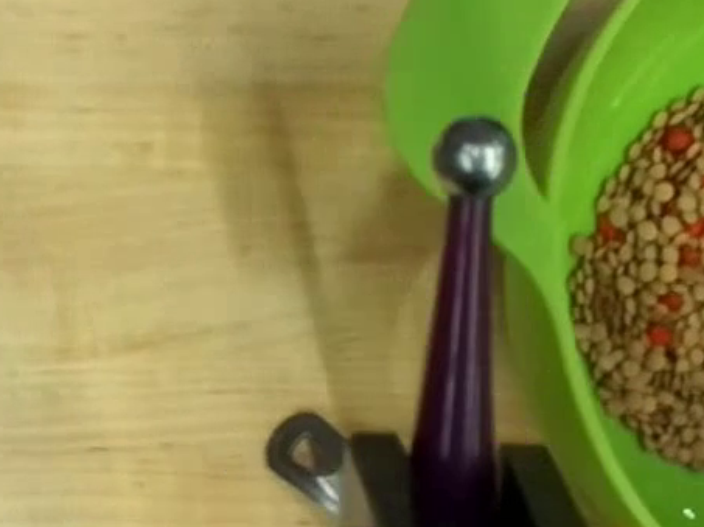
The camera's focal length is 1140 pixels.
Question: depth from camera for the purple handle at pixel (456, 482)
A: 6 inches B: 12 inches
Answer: A: 6 inches

